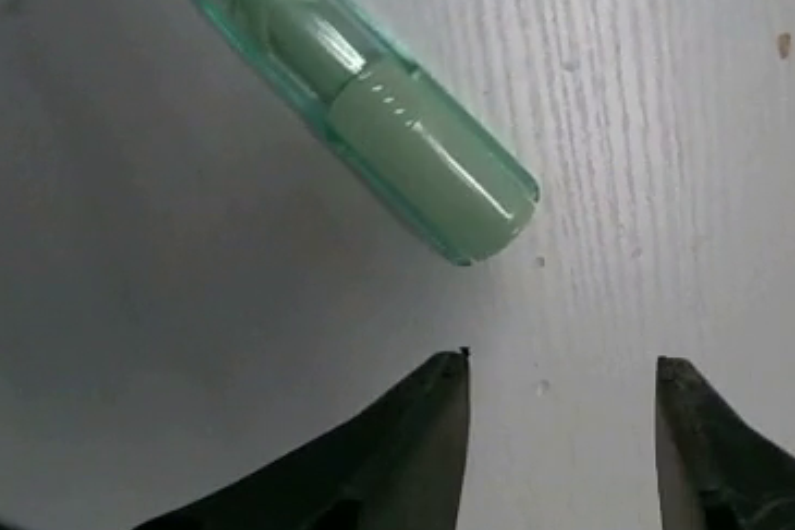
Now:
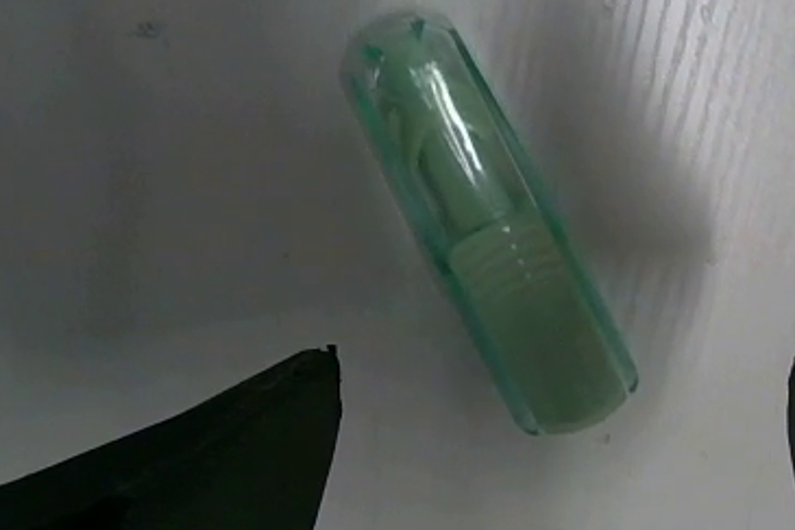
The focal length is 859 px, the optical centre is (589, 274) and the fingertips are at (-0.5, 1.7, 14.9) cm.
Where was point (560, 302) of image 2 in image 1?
[440, 130]
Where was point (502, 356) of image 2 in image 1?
[407, 195]
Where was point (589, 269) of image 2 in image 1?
[454, 91]
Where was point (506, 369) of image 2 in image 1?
[416, 207]
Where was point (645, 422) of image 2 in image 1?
[569, 234]
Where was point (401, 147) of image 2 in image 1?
[254, 35]
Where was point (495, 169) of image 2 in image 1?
[335, 27]
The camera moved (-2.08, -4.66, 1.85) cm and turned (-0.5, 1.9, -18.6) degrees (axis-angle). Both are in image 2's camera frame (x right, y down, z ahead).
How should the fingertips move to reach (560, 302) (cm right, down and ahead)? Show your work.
Match in image 1: (440, 130)
Lens distortion: small
Without the rotation = (440, 130) rotated by (0.5, -1.9, 18.6) degrees = (466, 77)
Shift in y = 77 - 302 = -225 px
Pixels from centre = 77 - 274 = -197 px
Depth = (focal length * move down - pixels from centre * move ahead) / shift = (859 * (-4.66) - (-197) * 1.85) / (-225) = (-4002.94 - (-364.45)) / (-225) = -3638.49 / (-225) = 16.2 cm
Right of the camera = (x - centre x) * depth / focal length = (560 - 589) * 16.2 / 859 = -0.5 cm
Down from the camera = (y - centre y) * depth / focal length = (302 - 274) * 16.2 / 859 = 0.5 cm
Offset = (right, down, depth) - fingertips = (-0.5, 0.5, 16.2) - (-0.5, 1.7, 14.9) = (0.0, -1.2, 1.3) cm
Between the fingers? no
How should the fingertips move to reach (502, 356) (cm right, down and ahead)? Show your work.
Match in image 1: (407, 195)
Lens distortion: small
Without the rotation = (407, 195) rotated by (0.5, -1.9, 18.6) degrees = (414, 128)
Shift in y = 128 - 356 = -228 px
Pixels from centre = 128 - 274 = -146 px
Depth = (focal length * move down - pixels from centre * move ahead) / shift = (859 * (-4.66) - (-146) * 1.85) / (-228) = (-4002.94 - (-270.1)) / (-228) = -3732.84 / (-228) = 16.4 cm
Right of the camera = (x - centre x) * depth / focal length = (502 - 589) * 16.4 / 859 = -1.7 cm
Down from the camera = (y - centre y) * depth / focal length = (356 - 274) * 16.4 / 859 = 1.6 cm
Offset = (right, down, depth) - fingertips = (-1.7, 1.6, 16.4) - (-0.5, 1.7, 14.9) = (-1.2, -0.1, 1.5) cm
Between the fingers? maybe
